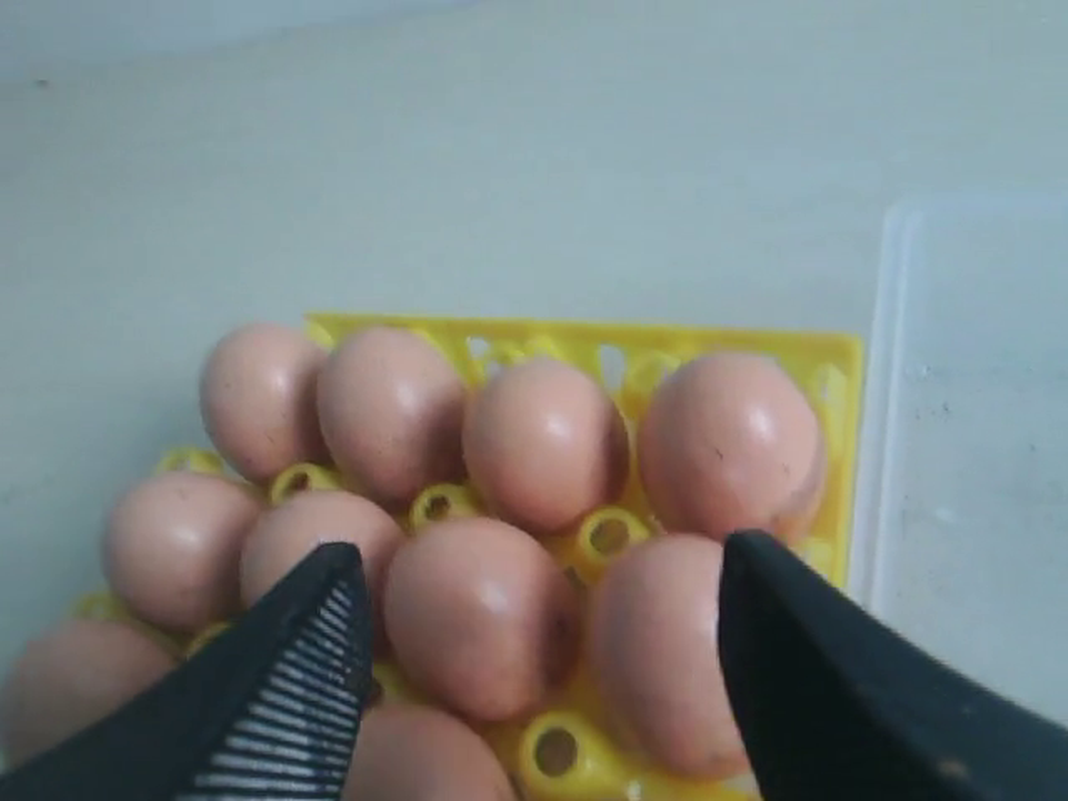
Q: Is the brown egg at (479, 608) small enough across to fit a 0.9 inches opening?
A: nope
